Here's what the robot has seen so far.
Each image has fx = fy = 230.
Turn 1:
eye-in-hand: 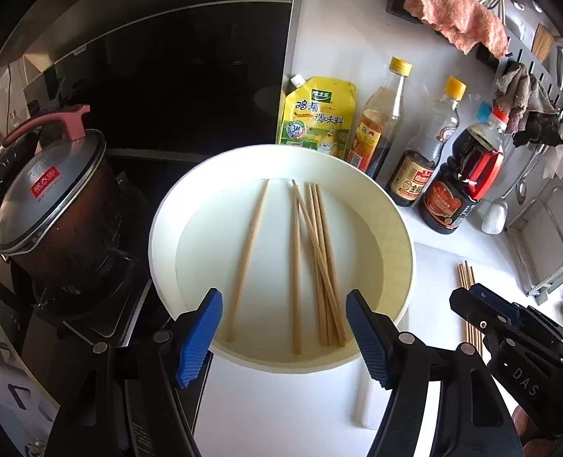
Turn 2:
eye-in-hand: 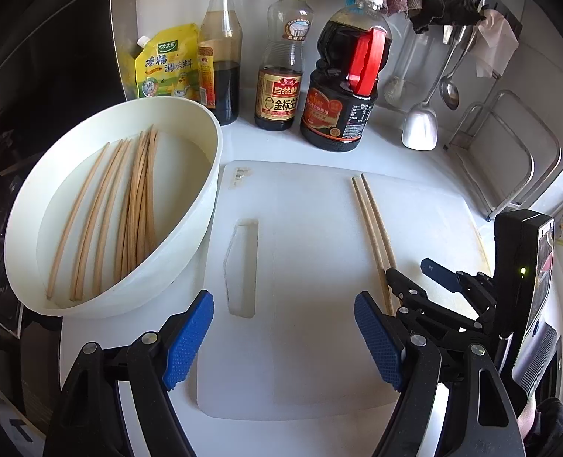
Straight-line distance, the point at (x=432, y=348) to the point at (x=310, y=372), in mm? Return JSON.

{"estimate_mm": 122}

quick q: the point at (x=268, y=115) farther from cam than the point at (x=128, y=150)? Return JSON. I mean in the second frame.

{"estimate": true}

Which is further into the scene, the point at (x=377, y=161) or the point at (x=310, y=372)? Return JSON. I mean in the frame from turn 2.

{"estimate": "point at (x=377, y=161)"}

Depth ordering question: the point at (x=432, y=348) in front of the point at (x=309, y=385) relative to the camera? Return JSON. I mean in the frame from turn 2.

{"estimate": true}

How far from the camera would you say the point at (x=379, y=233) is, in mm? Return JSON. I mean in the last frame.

{"estimate_mm": 230}

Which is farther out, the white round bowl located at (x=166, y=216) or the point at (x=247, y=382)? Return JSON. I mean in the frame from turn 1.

{"estimate": "white round bowl located at (x=166, y=216)"}

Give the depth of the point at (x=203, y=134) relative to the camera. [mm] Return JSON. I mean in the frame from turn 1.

{"estimate_mm": 366}

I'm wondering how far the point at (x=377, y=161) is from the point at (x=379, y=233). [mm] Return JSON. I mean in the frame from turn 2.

{"estimate_mm": 161}

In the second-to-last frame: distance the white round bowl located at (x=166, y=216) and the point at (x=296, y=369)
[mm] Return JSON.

{"estimate_mm": 200}

